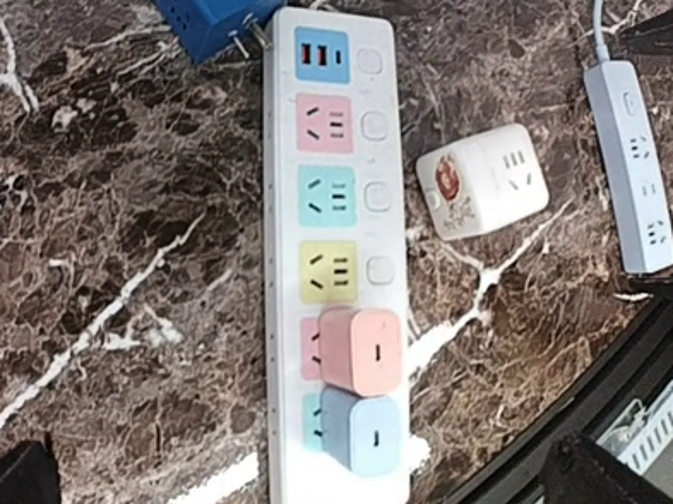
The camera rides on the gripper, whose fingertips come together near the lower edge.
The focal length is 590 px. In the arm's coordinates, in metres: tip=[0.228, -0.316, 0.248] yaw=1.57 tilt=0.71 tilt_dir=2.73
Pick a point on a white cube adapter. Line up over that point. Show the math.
White cube adapter: pixel (483, 182)
Going straight down, the gripper lands at: (170, 358)
Offset right in the image ≈ 0.169 m
Offset up in the image ≈ 0.096 m
Image right, in the arm's axes = (cos(yaw), sin(yaw)) = (cos(1.57), sin(1.57)) = (0.001, 1.000)
Image up, in the arm's axes = (-sin(yaw), cos(yaw)) = (-1.000, 0.001)
Move = offset right × image right + offset up × image up = 0.169 × (0.001, 1.000) + 0.096 × (-1.000, 0.001) = (-0.096, 0.169) m
Target = tip + move = (0.228, -0.316) + (-0.096, 0.169) = (0.132, -0.147) m
Distance to move = √((-0.096)² + 0.169²) = 0.194 m
Lined up before the move (within 0.02 m)? 0.194 ≥ 0.02, so no
